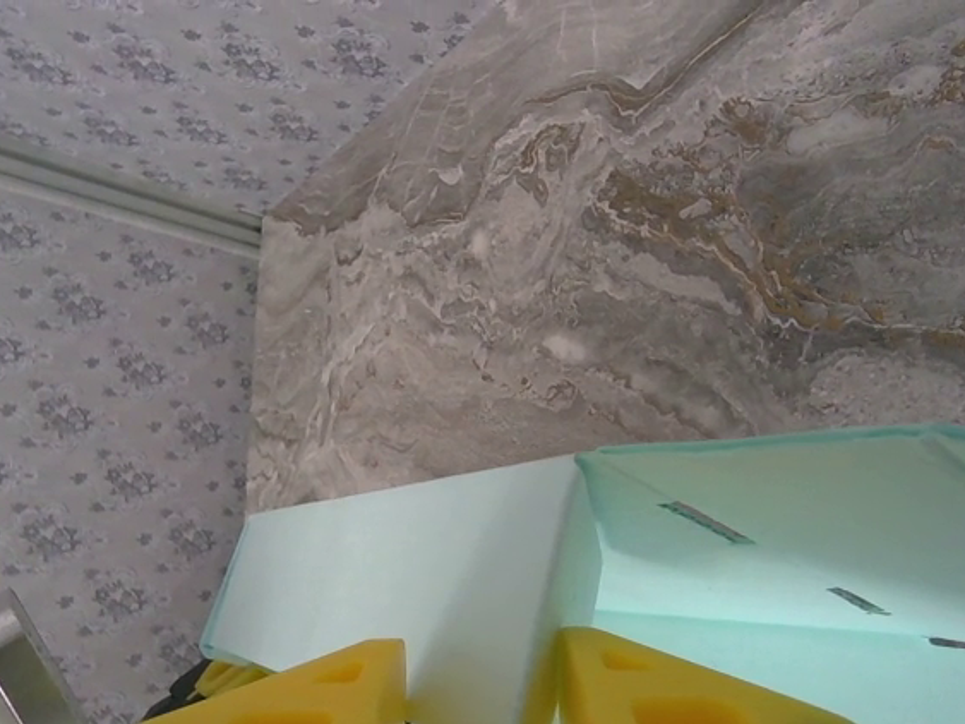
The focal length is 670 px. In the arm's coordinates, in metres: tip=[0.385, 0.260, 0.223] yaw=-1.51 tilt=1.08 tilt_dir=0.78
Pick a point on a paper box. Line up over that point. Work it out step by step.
Paper box: at (437, 584)
Going straight down, the gripper lands at: (481, 666)
Error right in the image ≈ -0.011 m
Error up in the image ≈ 0.011 m
Image right, in the arm's axes = (cos(yaw), sin(yaw)) = (cos(-1.51), sin(-1.51)) = (0.061, -0.998)
Image up, in the arm's axes = (-sin(yaw), cos(yaw)) = (0.998, 0.061)
Move = error right × image right + error up × image up = -0.011 × (0.061, -0.998) + 0.011 × (0.998, 0.061) = (0.010, 0.012) m
New position = tip + move = (0.385, 0.260) + (0.010, 0.012) = (0.395, 0.272) m
Distance to move = √(0.010² + 0.012²) = 0.016 m
Lined up to begin with (within 0.02 m)? 0.016 < 0.02, so yes
